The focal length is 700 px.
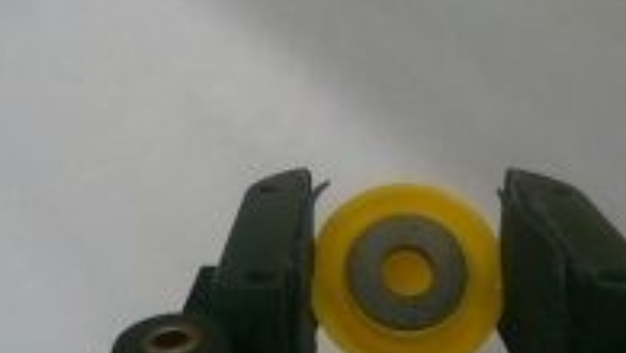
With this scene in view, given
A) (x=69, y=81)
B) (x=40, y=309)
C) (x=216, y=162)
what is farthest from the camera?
(x=69, y=81)

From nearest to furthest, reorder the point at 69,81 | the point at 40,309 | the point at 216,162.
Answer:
the point at 40,309, the point at 216,162, the point at 69,81

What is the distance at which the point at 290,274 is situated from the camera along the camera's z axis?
0.258ft

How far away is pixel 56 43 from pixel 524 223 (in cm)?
18.7

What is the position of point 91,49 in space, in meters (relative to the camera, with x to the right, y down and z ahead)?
(-0.070, -0.040, 0.228)

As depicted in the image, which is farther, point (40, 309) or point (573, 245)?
point (40, 309)

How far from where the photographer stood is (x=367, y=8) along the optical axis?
0.235 metres

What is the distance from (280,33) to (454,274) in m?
0.154

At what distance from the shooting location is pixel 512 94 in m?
0.205

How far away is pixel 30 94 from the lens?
21.5 centimetres

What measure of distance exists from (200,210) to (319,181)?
0.106 feet

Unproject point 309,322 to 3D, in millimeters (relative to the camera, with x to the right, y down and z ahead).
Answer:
(0, 19, 89)

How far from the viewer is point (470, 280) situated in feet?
0.292

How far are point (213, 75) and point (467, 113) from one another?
7.8 centimetres

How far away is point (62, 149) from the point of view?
0.657ft

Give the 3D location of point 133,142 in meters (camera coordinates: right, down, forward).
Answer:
(-0.050, -0.009, 0.201)

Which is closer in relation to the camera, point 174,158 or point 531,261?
point 531,261

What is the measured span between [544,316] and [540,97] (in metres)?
0.136

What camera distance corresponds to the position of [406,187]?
0.301ft

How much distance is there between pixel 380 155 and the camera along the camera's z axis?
193 mm

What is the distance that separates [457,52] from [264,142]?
0.225ft

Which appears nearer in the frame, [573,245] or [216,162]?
[573,245]

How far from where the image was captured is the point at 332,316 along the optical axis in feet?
0.296
